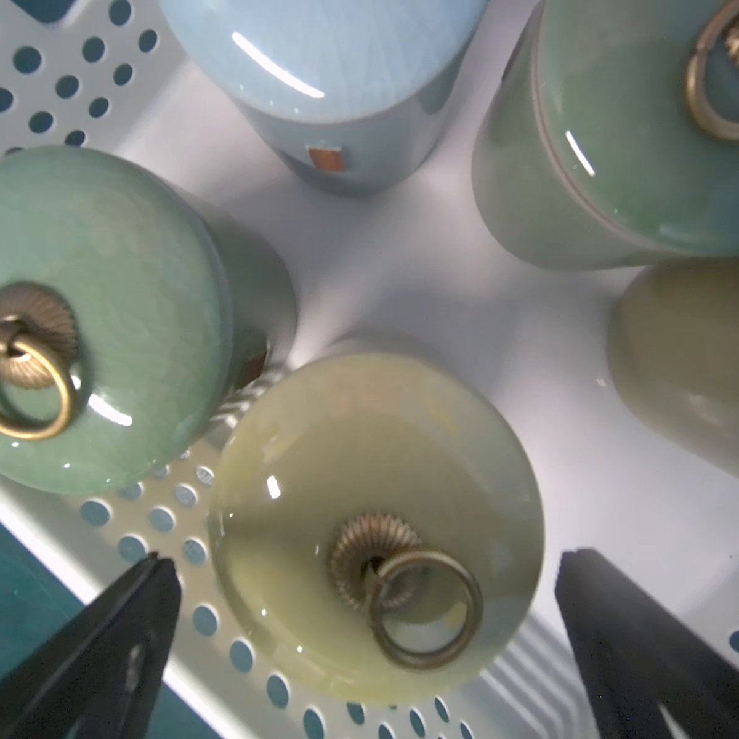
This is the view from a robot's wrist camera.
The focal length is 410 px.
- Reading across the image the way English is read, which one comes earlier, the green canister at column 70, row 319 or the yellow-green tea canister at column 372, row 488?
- The green canister.
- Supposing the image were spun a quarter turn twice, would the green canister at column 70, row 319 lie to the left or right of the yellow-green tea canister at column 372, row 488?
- Right.
